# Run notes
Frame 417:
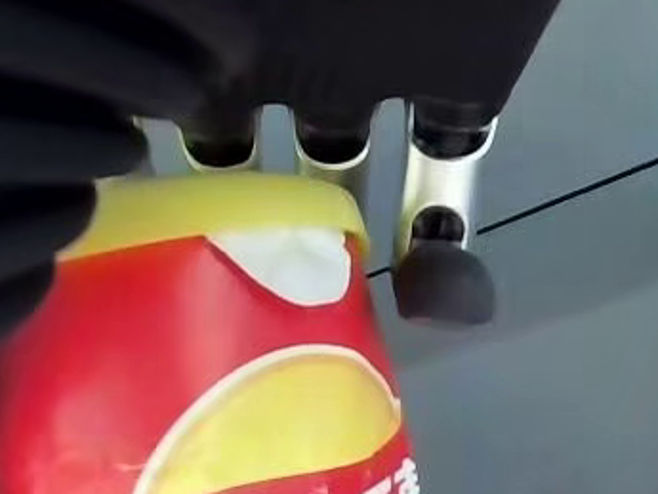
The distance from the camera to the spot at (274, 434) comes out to 7.1cm.
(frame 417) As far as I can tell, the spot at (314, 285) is 7.9cm from the camera.
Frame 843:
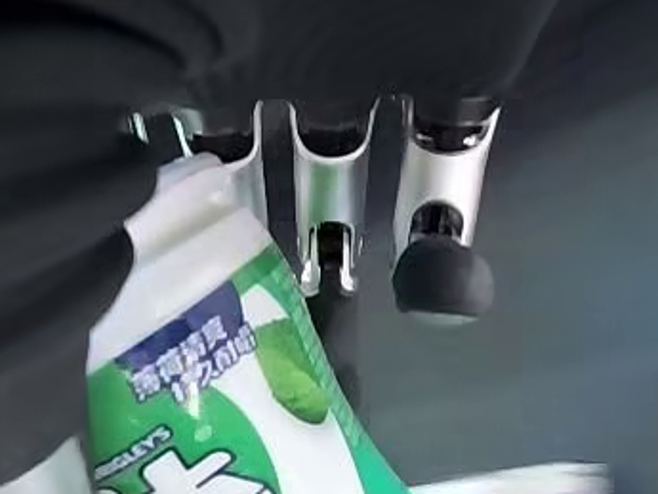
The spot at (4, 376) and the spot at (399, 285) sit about 8.7cm from each other.
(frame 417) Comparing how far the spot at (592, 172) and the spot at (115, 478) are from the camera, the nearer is the spot at (115, 478).
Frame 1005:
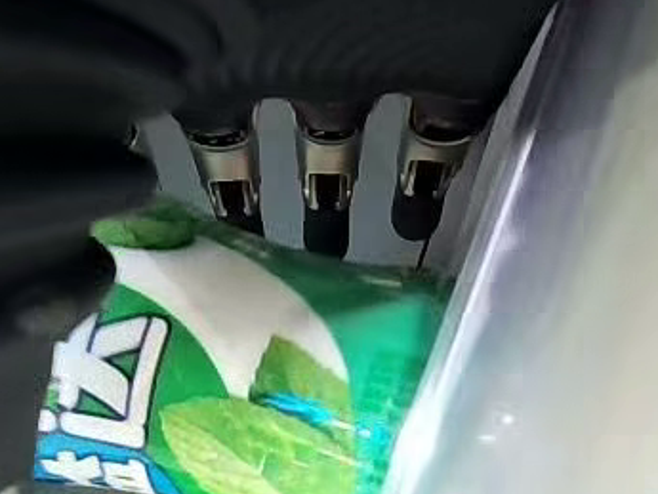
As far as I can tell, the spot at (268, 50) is 7.4cm from the camera.
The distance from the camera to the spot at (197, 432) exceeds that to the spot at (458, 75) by 3.5cm.
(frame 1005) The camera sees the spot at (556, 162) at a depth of 10.4cm.
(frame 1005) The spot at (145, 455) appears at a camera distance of 12.2cm.
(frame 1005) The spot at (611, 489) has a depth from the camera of 7.8cm.
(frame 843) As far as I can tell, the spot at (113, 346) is 8.6cm from the camera.
